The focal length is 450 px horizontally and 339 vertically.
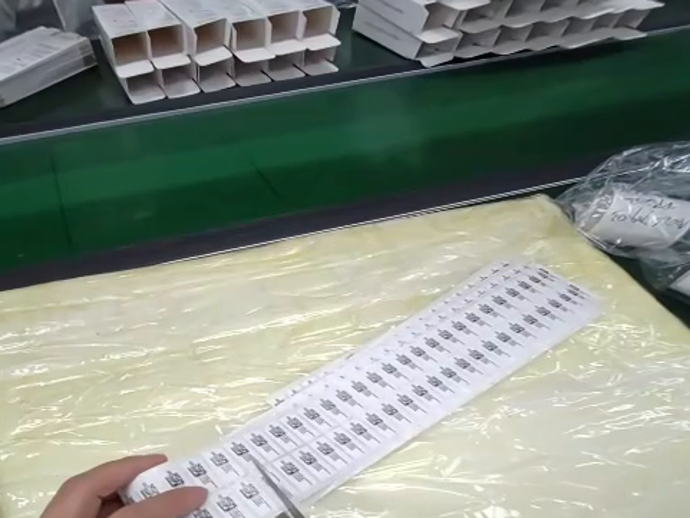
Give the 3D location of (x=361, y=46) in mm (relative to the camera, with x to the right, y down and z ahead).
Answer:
(10, -424, 839)

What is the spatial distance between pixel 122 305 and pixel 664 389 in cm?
38.5

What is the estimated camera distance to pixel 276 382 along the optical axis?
0.936 feet

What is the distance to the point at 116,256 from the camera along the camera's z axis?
39.9 centimetres

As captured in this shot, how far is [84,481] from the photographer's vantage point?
160mm

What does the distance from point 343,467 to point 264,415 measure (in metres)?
0.061

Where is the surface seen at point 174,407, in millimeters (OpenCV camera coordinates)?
(-112, 127, 262)

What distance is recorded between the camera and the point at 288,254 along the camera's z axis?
38.7 cm

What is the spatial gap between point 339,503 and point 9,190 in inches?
19.61

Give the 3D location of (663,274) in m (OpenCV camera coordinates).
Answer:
(0.260, 0.025, 0.440)

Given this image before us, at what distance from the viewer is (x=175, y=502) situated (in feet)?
0.526

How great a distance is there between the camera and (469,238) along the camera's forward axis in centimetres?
42.2

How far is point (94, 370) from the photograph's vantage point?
0.273 metres

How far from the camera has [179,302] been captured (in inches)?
13.02

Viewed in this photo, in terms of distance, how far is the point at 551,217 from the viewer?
1.511ft
